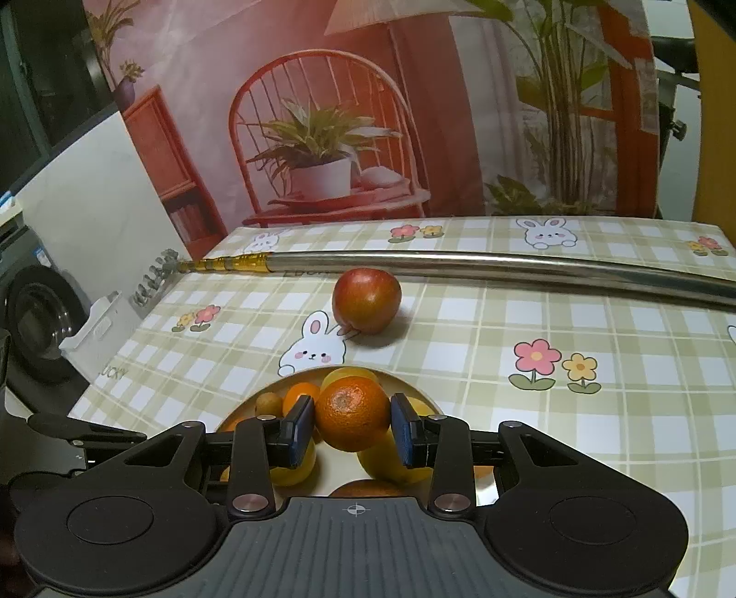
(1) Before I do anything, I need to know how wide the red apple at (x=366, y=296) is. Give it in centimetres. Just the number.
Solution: 6.3
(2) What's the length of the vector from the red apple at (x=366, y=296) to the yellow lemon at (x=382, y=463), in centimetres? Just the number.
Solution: 16.3
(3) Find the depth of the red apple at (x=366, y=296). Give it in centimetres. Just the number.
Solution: 30.7
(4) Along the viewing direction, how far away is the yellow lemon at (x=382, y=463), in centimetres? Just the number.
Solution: 17.9
